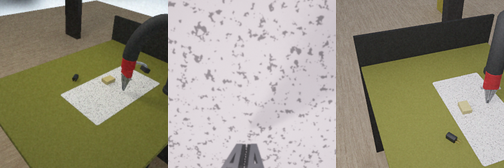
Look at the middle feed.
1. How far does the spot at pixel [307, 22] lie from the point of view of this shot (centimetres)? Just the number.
11.6
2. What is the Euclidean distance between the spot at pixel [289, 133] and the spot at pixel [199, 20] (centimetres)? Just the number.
10.0
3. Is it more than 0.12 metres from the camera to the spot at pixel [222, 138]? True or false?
true
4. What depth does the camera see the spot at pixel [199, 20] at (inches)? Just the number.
4.7
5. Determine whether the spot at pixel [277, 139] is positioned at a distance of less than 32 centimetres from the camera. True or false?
true
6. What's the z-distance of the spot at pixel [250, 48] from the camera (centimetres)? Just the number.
12.4
